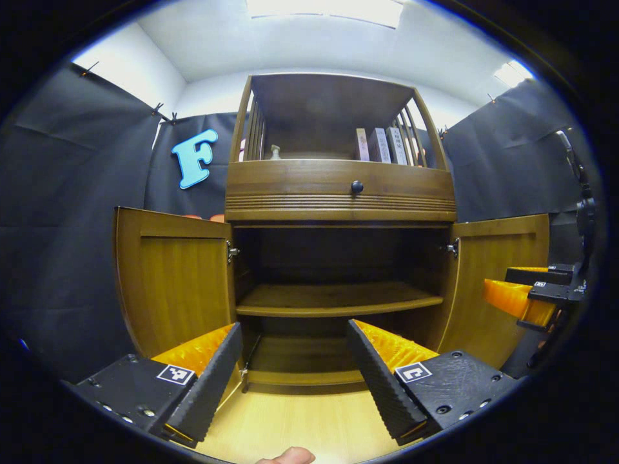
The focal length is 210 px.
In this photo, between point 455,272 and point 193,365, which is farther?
point 455,272

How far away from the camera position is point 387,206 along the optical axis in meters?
0.426

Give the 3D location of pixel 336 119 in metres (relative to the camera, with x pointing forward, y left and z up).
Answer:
(0.772, -0.126, 0.557)

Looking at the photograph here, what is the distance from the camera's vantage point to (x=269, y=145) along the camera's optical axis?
0.874 meters

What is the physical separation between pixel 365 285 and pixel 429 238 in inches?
10.68

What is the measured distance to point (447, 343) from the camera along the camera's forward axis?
1.217ft

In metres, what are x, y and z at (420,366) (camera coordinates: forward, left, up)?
(0.067, -0.054, -0.072)

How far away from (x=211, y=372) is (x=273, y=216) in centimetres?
36.0

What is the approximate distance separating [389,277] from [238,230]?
592mm

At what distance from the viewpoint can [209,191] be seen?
0.878m

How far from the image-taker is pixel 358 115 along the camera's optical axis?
738 mm

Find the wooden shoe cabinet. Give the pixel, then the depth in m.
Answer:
(339,193), 0.427 m

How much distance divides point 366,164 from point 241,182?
0.284 metres

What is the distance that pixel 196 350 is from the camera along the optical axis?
9.1cm

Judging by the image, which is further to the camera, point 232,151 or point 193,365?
point 232,151

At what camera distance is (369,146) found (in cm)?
75.2

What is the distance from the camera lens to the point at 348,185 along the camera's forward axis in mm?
430

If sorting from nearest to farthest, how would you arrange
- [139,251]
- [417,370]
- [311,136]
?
1. [417,370]
2. [139,251]
3. [311,136]
